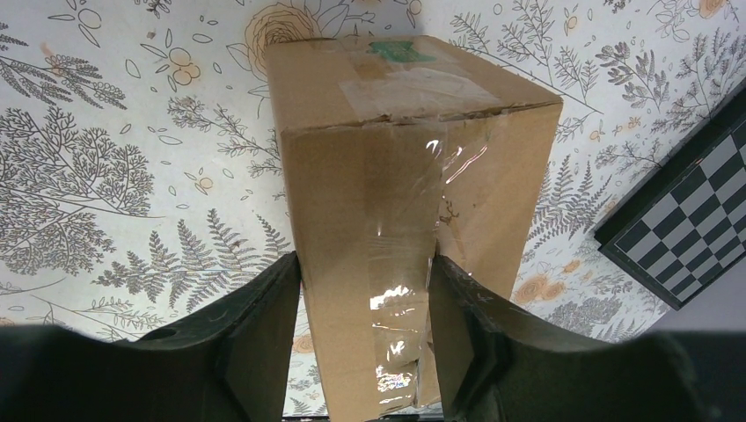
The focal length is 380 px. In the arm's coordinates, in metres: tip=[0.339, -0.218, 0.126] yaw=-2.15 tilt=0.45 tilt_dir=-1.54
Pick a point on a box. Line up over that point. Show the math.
Box: pixel (415, 127)
Going straight down, the gripper lands at: (369, 262)
Error right in the picture ~ 0.010 m
Error up in the picture ~ 0.059 m
Picture right, in the arm's axes = (cos(yaw), sin(yaw)) = (cos(-2.15), sin(-2.15)) = (-0.547, -0.837)
Picture up, in the arm's axes = (-sin(yaw), cos(yaw)) = (0.837, -0.547)
Move = error right * picture right + error up * picture up = 0.010 * (-0.547, -0.837) + 0.059 * (0.837, -0.547) = (0.044, -0.041) m
Goal = tip + move = (0.339, -0.218) + (0.044, -0.041) = (0.383, -0.259) m
Length of the move = sqrt(0.044**2 + (-0.041)**2) = 0.060 m
Lined up already (within 0.02 m)? 0.060 >= 0.02, so no
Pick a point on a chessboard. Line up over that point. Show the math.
Chessboard: pixel (672, 236)
Going straight down, the gripper lands at: (369, 262)
Error right in the picture ~ 0.403 m
Error up in the picture ~ -0.170 m, ignoring height (the point only appears above the landing spot because of the viewpoint)
Picture right, in the arm's axes = (cos(yaw), sin(yaw)) = (cos(-2.15), sin(-2.15)) = (-0.547, -0.837)
Picture up, in the arm's axes = (-sin(yaw), cos(yaw)) = (0.837, -0.547)
Move = error right * picture right + error up * picture up = 0.403 * (-0.547, -0.837) + (-0.170) * (0.837, -0.547) = (-0.363, -0.244) m
Goal = tip + move = (0.339, -0.218) + (-0.363, -0.244) = (-0.024, -0.462) m
Length of the move = sqrt((-0.363)**2 + (-0.244)**2) = 0.437 m
Lined up already (within 0.02 m)? 0.437 >= 0.02, so no
